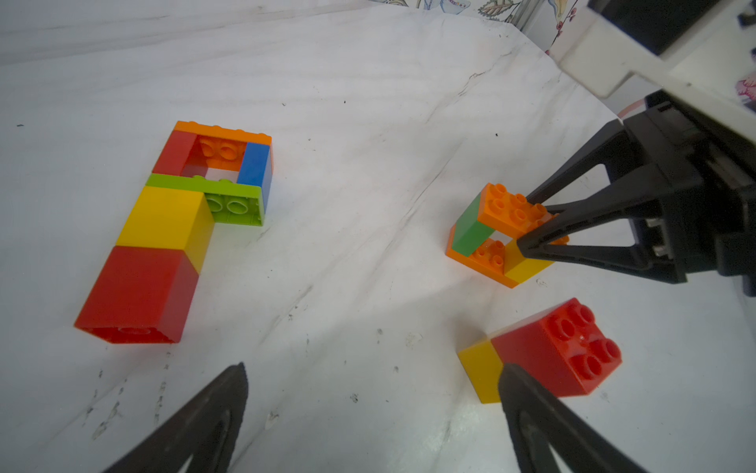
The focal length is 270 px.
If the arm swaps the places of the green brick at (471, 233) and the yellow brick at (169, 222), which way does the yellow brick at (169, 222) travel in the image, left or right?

Right.

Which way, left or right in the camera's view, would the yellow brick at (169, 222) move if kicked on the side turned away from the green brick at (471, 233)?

Right.

